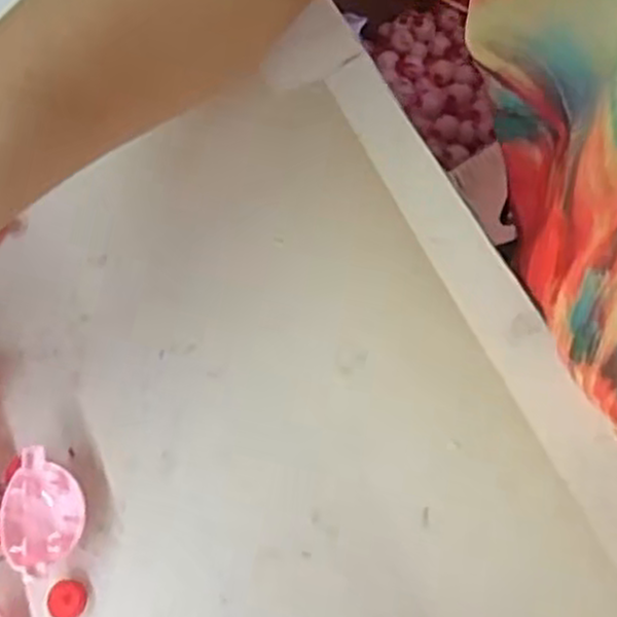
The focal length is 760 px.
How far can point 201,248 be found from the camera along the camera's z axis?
0.32 metres

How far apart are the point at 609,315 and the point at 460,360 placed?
0.207 ft

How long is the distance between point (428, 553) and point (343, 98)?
0.19m

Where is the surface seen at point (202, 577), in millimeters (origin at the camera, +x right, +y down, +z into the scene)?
(-37, 87, 272)

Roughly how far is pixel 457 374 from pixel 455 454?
1.10 inches

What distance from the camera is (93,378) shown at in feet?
0.97

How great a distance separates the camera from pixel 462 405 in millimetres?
290

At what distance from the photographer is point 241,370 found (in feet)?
0.98

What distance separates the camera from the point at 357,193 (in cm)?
32.0

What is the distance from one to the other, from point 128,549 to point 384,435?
9.7 cm

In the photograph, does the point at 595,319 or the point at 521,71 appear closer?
the point at 595,319

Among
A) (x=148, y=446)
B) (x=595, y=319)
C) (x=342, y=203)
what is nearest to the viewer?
(x=595, y=319)

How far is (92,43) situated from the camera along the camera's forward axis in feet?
0.78

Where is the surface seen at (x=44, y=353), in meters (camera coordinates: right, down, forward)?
(-0.104, 0.016, 0.301)

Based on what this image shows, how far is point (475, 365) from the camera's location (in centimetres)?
29.5

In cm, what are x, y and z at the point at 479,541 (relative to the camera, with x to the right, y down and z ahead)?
(5.6, 7.5, 27.7)

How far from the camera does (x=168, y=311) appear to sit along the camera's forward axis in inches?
12.13

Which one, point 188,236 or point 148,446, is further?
point 188,236

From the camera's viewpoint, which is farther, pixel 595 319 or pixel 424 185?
pixel 424 185

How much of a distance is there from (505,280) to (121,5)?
0.18m

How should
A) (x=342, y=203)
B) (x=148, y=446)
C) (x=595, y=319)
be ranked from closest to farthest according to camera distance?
(x=595, y=319) < (x=148, y=446) < (x=342, y=203)

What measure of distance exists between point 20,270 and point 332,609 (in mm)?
175

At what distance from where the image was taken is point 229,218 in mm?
320
